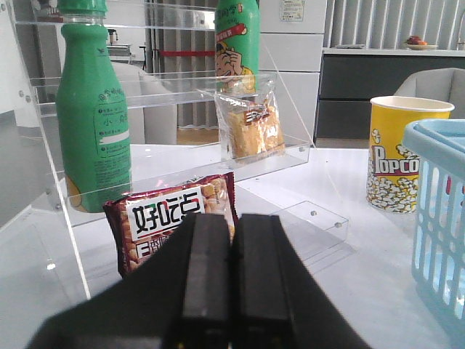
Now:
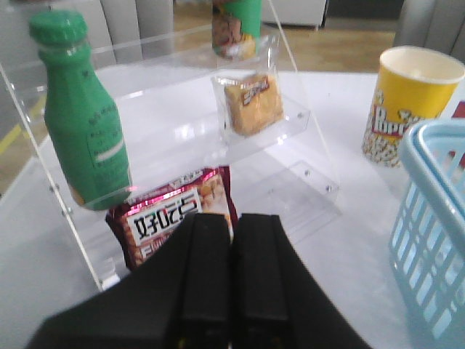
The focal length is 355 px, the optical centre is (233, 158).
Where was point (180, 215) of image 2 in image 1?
[182, 214]
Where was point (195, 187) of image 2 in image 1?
[199, 186]
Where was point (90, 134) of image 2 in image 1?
[98, 110]
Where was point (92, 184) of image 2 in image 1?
[91, 172]
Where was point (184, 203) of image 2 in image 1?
[186, 201]
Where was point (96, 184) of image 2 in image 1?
[96, 173]
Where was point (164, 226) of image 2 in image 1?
[164, 223]
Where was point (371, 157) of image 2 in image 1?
[378, 203]
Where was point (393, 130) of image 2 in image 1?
[395, 168]
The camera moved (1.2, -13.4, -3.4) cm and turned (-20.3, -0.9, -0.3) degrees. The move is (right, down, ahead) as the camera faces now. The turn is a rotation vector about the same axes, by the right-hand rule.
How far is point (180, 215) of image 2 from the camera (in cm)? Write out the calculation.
In image 1: (182, 214)
Lens distortion: small
Without the rotation = (182, 214) rotated by (20.3, 0.9, 0.3) degrees = (187, 87)
Shift in y = 87 − 215 = -128 px
Pixels from centre = 87 − 158 = -71 px
Depth = (focal length × move down − pixels from centre × move ahead) / shift = (355 × (-13.4) − (-71) × (-3.4)) / (-128) = (-4757 − 241.4) / (-128) = -4998.4 / (-128) = 39.0 cm
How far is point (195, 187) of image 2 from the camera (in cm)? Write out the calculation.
In image 1: (199, 186)
Lens distortion: small
Without the rotation = (199, 186) rotated by (20.3, 0.9, 0.3) degrees = (204, 57)
Shift in y = 57 − 187 = -130 px
Pixels from centre = 57 − 158 = -101 px
Depth = (focal length × move down − pixels from centre × move ahead) / shift = (355 × (-13.4) − (-101) × (-3.4)) / (-130) = (-4757 − 343.4) / (-130) = -5100.4 / (-130) = 39.2 cm
